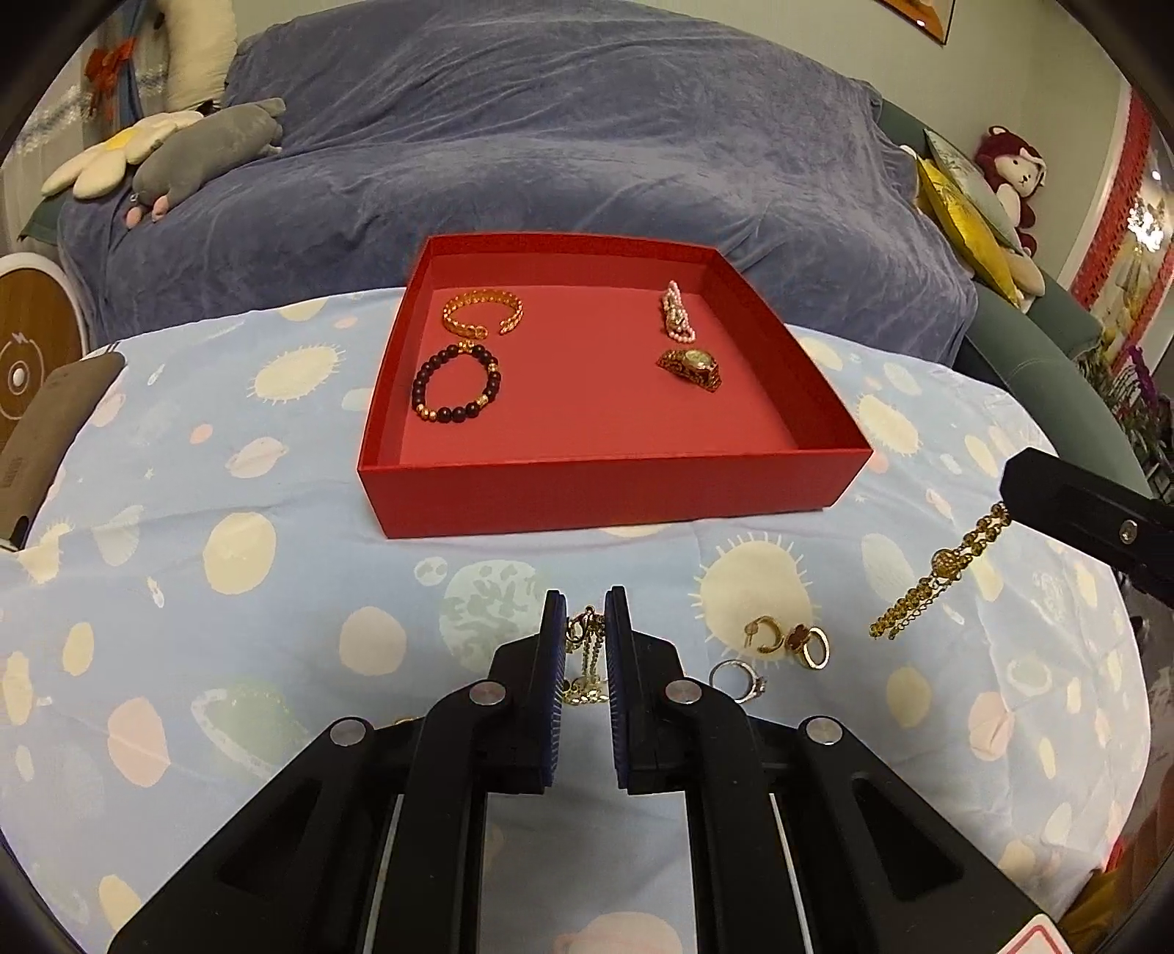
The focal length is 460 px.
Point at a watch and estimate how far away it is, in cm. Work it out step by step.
Pixel: (690, 366)
Endpoints: (664, 351), (720, 378)
Apparent size = sqrt((720 - 664)^2 + (378 - 351)^2) = 62 px
Real size: about 4.1 cm
Depth = focal length * real size / apparent size = 460 * 4.1 / 62 = 30.4 cm
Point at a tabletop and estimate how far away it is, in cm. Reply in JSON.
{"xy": [243, 588], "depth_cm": 16.3}
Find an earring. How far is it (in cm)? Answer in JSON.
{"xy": [764, 632], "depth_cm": 19.3}
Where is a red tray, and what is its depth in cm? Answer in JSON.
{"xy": [602, 496], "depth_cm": 19.2}
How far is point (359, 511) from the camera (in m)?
0.199
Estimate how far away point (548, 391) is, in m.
0.270
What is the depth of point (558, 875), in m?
0.120
